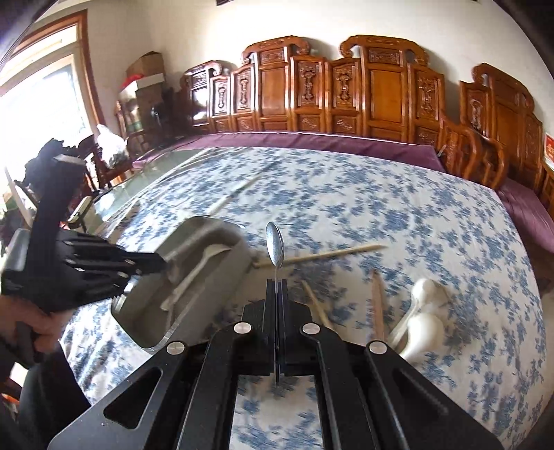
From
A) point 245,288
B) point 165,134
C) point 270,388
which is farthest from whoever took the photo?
point 165,134

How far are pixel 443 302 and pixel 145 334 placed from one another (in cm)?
40.9

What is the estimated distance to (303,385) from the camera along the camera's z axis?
17.6 cm

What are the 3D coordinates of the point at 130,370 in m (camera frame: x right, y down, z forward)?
(-0.192, 0.181, 0.189)

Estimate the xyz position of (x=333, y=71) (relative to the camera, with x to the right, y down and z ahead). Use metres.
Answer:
(0.334, -0.945, 0.946)

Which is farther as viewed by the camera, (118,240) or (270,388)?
(118,240)

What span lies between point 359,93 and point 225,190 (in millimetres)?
1004

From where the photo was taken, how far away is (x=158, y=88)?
144.1 centimetres

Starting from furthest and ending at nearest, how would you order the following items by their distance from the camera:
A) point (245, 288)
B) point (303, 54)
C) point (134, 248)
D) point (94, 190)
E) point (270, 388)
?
point (94, 190), point (303, 54), point (134, 248), point (245, 288), point (270, 388)

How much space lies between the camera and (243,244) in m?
0.279

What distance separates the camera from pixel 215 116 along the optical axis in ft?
4.803

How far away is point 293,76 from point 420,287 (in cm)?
134.4

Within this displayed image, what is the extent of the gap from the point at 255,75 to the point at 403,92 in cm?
95.2

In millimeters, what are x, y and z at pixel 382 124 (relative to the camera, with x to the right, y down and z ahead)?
(590, -607, 963)

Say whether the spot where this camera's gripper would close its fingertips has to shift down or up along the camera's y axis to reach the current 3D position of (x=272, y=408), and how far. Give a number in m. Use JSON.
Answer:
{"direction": "down", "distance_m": 0.138}

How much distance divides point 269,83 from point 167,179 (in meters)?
1.014

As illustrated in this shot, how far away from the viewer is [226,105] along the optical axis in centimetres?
137.8

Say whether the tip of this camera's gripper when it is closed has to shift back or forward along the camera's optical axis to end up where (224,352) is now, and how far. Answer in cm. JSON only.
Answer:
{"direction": "back", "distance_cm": 6.4}

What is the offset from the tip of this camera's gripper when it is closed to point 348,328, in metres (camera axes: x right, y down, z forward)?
(0.081, 0.072, 0.088)

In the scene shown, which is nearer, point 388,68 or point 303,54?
point 388,68

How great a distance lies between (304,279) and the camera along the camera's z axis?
0.917 feet

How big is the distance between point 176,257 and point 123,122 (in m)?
1.920

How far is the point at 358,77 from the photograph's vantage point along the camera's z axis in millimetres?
893

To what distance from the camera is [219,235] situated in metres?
0.331

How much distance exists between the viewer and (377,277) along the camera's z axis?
10.31 inches

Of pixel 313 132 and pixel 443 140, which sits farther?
pixel 313 132

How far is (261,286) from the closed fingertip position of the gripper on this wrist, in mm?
157
